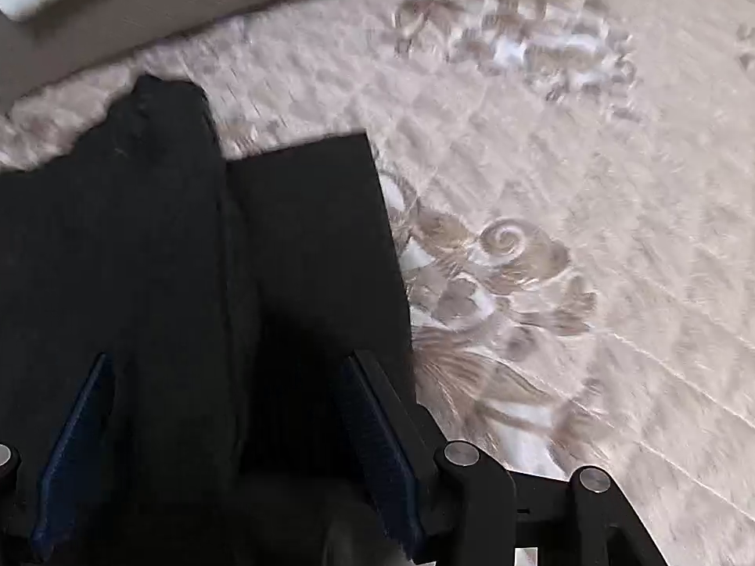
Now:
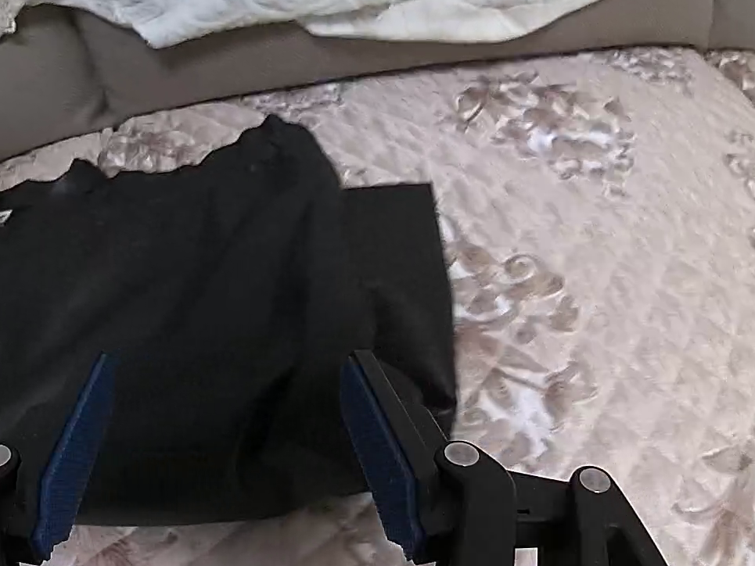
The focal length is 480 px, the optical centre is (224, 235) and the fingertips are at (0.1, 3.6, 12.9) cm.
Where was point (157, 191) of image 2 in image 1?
[32, 190]
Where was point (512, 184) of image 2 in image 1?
[480, 116]
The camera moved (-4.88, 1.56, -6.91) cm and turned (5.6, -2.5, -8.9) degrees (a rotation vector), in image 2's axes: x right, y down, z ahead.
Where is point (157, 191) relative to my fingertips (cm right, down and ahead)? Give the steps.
In image 1: (32, 190)
Lens distortion: too large to triangulate
Depth by eye ≈ 32.6 cm
Right of the camera = (x − centre x) × depth ÷ focal length = (157 − 224) × 32.6 ÷ 480 = -4.6 cm
Down from the camera = (y − centre y) × depth ÷ focal length = (191 − 235) × 32.6 ÷ 480 = -3.0 cm
From the fingertips = (right, down, depth) − fingertips = (-4.6, -3.0, 32.6) − (0.1, 3.6, 12.9) = (-4.7, -6.6, 19.7) cm
If I closed now, would that point be between the fingertips? no
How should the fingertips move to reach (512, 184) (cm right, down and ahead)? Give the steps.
In image 1: (480, 116)
Lens distortion: significant, but it mostly cancels in the depth
With the camera's turn undone = (480, 116) rotated by (-5.6, 2.5, 8.9) degrees = (515, 205)
Parallax in y = 205 − 184 = 21 px
Pixels from centre = 205 − 235 = -30 px
Depth = (focal length × move down − pixels from centre × move ahead) ÷ parallax = (480 × 1.56 − (-30) × (-6.91)) ÷ 21 = (748.8 − 207.3) ÷ 21 = 541.5 ÷ 21 = 25.8 cm
Right of the camera ≈ 18.0 cm
Down from the camera ≈ -3.2 cm
From the fingertips = (right, down, depth) − fingertips = (18.0, -3.2, 25.8) − (0.1, 3.6, 12.9) = (17.9, -6.8, 12.9) cm
If I closed now, would that point be between the fingertips? no
